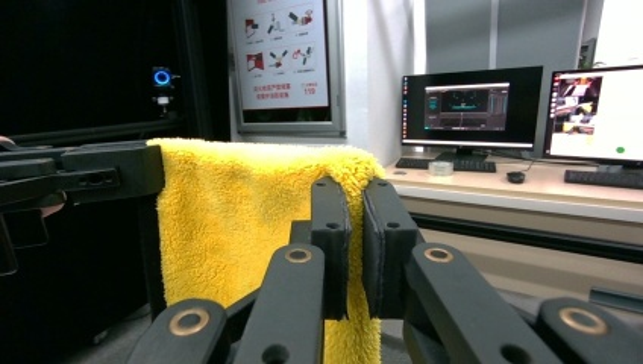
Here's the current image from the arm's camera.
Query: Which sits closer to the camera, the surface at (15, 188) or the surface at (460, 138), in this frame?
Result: surface at (15, 188)
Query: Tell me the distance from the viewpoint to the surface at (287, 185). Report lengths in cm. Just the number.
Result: 12.4
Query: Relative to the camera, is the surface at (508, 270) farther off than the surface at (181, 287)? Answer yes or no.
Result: yes
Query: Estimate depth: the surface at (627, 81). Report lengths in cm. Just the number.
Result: 118.6
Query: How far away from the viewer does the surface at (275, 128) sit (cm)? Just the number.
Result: 161.4
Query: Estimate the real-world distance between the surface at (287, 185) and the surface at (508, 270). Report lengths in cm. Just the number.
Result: 141.1
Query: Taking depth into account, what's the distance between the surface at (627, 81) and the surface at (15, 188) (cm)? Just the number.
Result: 166.2
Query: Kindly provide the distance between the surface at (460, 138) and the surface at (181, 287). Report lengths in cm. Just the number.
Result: 163.1
